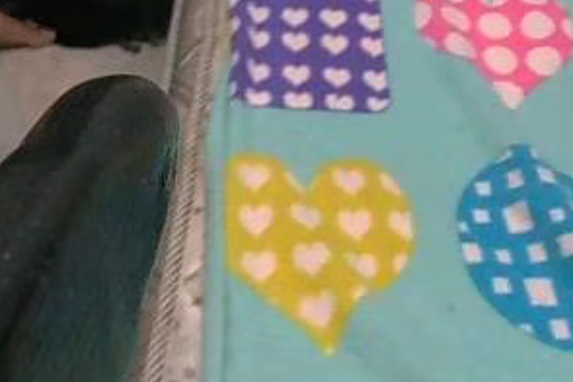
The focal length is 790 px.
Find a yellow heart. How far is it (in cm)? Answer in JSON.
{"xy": [322, 244], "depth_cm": 46.6}
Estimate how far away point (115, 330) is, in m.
0.080
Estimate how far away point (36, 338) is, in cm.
6.2
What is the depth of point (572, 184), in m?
0.521
